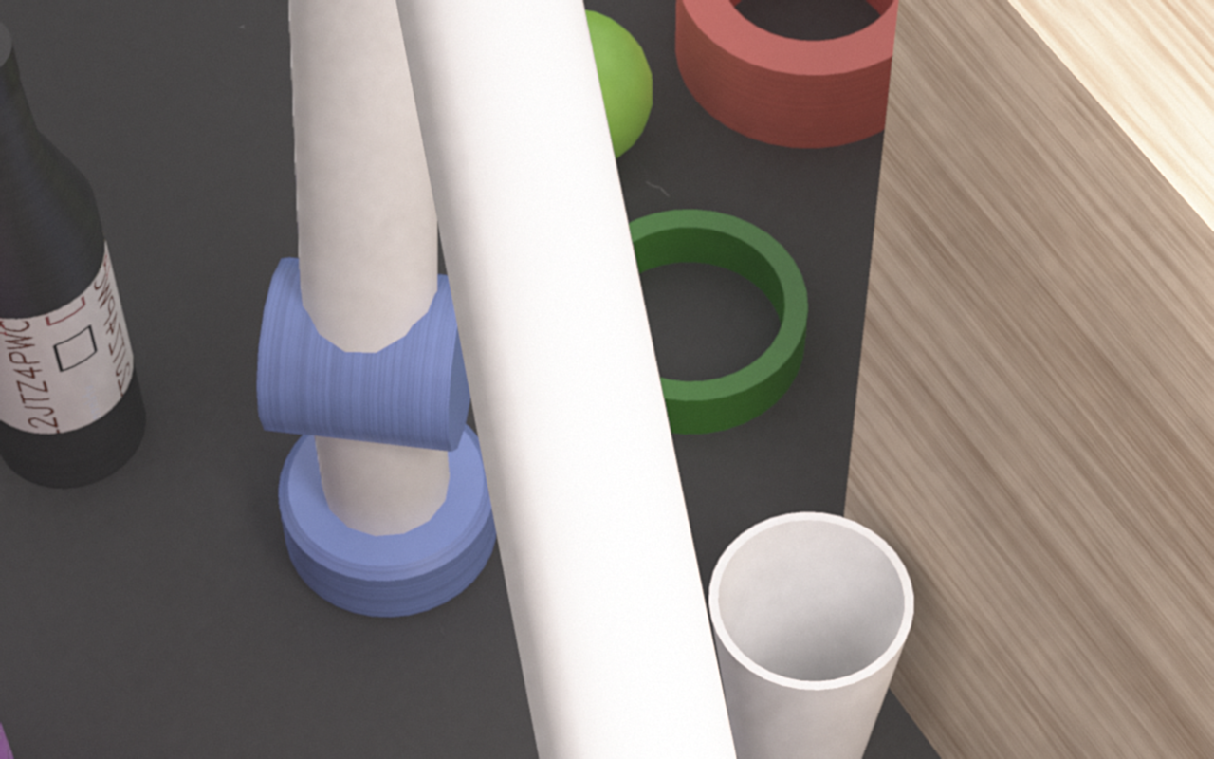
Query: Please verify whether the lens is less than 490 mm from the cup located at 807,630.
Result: No
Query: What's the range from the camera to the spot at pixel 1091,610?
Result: 963 mm, roughly.
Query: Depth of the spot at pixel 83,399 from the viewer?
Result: Estimated at 1172 mm.
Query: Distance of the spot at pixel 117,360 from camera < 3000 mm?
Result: Yes
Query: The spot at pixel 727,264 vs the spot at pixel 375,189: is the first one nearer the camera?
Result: No
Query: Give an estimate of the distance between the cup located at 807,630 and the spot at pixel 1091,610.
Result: Close to 191 mm.
